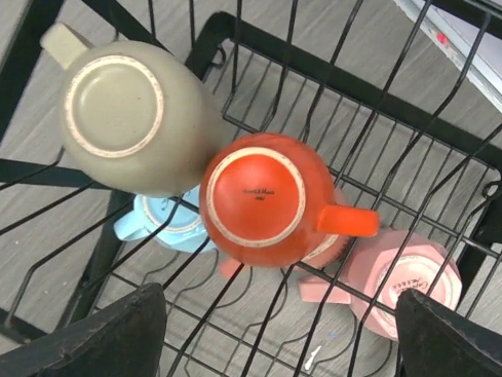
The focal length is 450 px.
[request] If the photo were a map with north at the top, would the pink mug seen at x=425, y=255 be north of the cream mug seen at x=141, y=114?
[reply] no
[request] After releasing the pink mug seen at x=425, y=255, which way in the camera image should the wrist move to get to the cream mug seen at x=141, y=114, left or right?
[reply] left
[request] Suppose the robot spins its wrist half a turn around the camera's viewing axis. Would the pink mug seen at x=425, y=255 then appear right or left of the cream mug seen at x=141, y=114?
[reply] left
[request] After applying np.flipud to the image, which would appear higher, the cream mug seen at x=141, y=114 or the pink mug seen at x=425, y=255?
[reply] the pink mug
